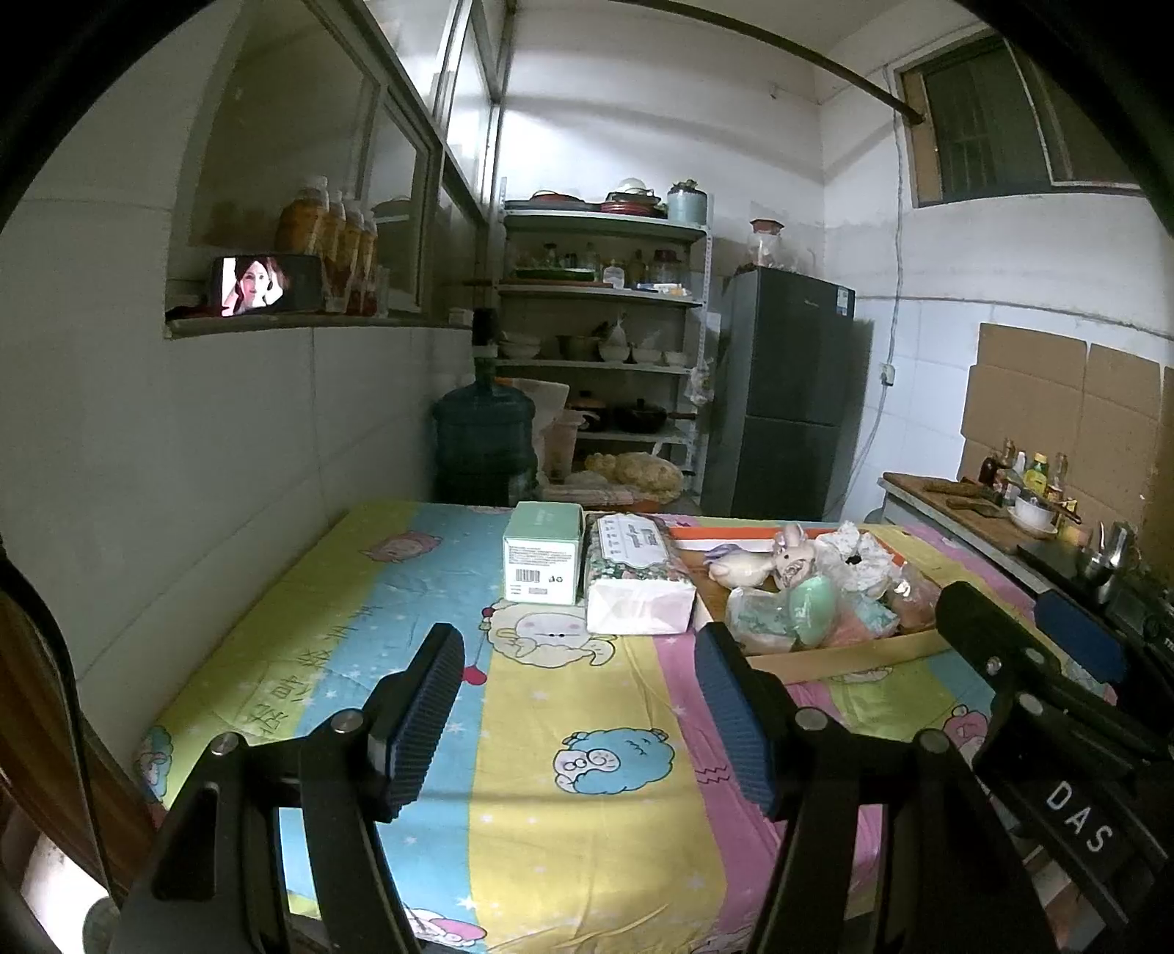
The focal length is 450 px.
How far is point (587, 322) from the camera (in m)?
2.137
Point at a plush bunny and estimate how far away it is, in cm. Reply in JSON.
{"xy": [792, 558], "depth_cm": 40.2}
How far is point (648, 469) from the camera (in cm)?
143.7
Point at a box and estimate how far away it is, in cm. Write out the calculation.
Pixel: (544, 534)
Edge pixels: (503, 549), (580, 555)
Apparent size = √((580 - 503)² + (555 - 549)²) = 77 px
Real size ≈ 6.6 cm
Depth = focal length × real size / apparent size = 450 × 6.6 / 77 = 38.6 cm
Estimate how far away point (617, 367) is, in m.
2.012
